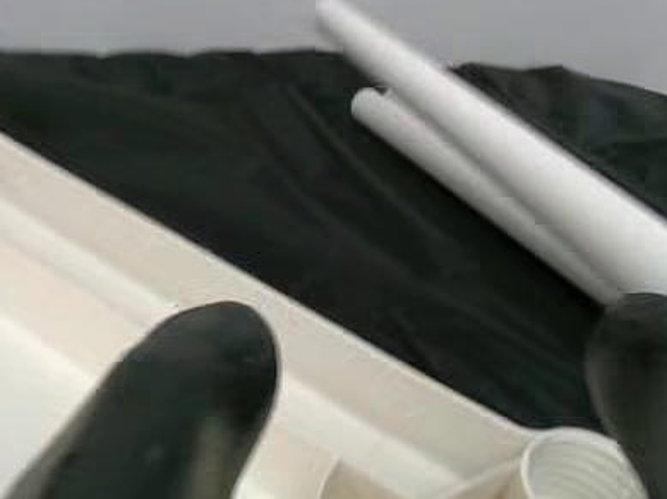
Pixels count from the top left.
Q: For my depth test, please say which of the point at (297, 134) and the point at (465, 369) is the farther object.
[A] the point at (297, 134)
[B] the point at (465, 369)
A: [A]
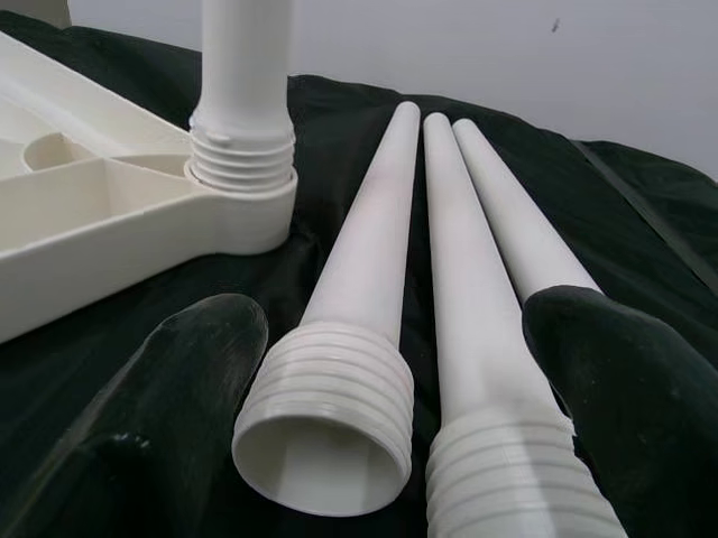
Q: For my depth test, please say which of the point at (581, 465) and the point at (166, 416) is the farther object.
[A] the point at (166, 416)
[B] the point at (581, 465)
A: [B]
